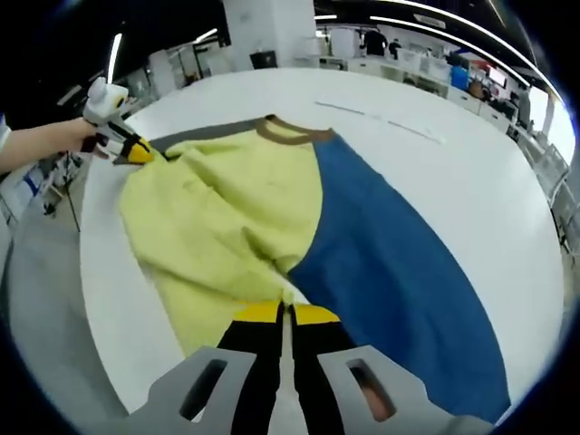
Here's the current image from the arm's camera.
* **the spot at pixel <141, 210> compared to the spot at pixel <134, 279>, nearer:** The spot at pixel <134, 279>.
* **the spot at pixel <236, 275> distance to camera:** 5.2 inches.
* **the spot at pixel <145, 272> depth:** 6.0 inches.
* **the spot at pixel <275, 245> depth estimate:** 5.9 inches.
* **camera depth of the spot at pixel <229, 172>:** 8.4 inches.
